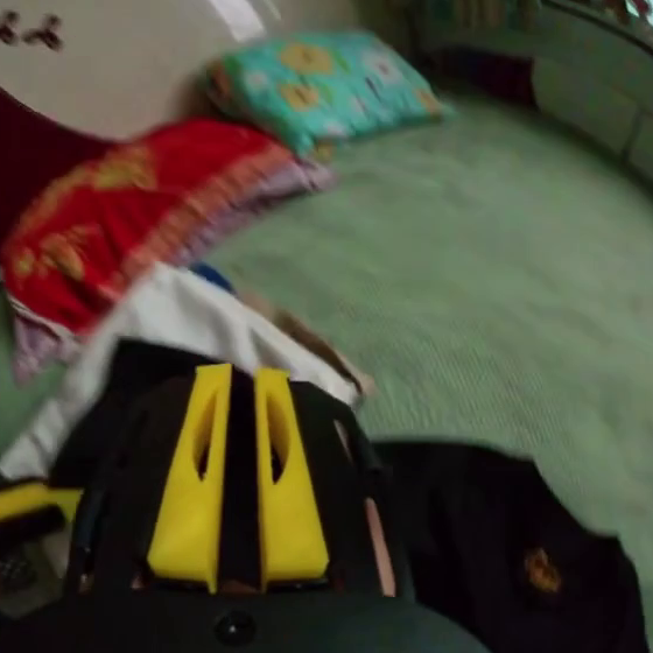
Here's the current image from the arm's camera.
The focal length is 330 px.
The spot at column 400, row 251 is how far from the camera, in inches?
Close to 19.5 in.
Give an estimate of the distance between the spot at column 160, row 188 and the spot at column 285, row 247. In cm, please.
Straight line: 24.0 cm.
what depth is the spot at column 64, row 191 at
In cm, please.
Its depth is about 47.5 cm.
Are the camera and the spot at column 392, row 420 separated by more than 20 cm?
Yes.
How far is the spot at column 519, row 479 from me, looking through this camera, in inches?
It's about 10.4 in away.
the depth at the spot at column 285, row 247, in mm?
520 mm.
